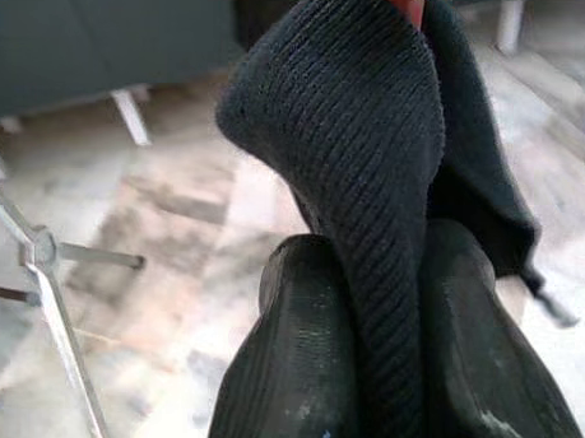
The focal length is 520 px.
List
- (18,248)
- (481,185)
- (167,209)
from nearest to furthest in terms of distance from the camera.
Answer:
(481,185), (18,248), (167,209)

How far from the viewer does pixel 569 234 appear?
3.177 ft

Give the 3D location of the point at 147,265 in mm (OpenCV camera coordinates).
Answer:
(-299, 96, 1090)

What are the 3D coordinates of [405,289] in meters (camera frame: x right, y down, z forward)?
(0.014, 0.009, 0.063)

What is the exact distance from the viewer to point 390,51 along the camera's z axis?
0.226ft

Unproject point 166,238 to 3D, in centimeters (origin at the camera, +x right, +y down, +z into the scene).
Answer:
(-27.1, 4.3, 113.9)

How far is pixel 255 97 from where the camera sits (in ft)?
0.238

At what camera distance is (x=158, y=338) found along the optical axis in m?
0.956

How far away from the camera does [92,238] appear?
1175mm

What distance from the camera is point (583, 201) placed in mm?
1023

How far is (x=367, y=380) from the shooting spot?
0.062 m

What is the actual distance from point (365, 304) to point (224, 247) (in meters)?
1.037

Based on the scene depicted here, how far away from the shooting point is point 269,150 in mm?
74

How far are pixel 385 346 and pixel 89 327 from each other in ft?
3.397

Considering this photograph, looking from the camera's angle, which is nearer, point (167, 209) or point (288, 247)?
point (288, 247)

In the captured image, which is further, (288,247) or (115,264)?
(115,264)

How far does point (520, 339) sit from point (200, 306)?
966mm

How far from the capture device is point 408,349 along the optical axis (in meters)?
0.061

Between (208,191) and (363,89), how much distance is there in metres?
1.179

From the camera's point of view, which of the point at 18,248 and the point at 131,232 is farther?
the point at 131,232

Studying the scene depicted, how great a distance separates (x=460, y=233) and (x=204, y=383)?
86.3 centimetres

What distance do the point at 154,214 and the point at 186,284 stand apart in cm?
24.0

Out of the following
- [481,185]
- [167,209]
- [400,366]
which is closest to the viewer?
[400,366]
